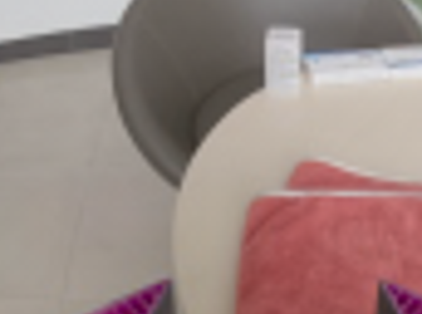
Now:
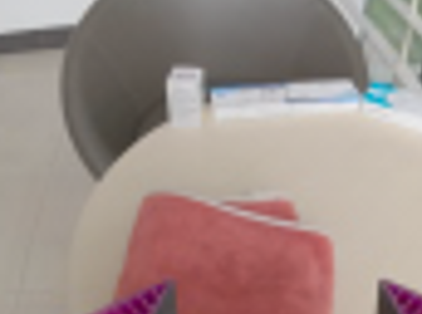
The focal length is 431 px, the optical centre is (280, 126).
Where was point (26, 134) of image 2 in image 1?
[63, 136]
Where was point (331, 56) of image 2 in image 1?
[393, 31]
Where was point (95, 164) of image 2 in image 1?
[155, 154]
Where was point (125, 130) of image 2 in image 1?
[182, 117]
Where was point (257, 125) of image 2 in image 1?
[359, 89]
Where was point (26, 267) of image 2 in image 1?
[71, 272]
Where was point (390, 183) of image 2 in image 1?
out of view
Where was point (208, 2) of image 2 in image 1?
out of view
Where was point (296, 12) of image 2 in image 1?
out of view
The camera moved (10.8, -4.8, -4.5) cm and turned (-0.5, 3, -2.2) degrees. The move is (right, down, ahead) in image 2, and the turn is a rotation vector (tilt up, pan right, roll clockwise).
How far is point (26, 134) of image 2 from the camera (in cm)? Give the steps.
Same point in image 1: (63, 136)
Lens distortion: too large to triangulate
Estimated depth ≈ 171.1 cm
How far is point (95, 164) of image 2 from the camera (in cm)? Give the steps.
Same point in image 1: (155, 154)
Lens distortion: too large to triangulate
Estimated depth ≈ 90.2 cm
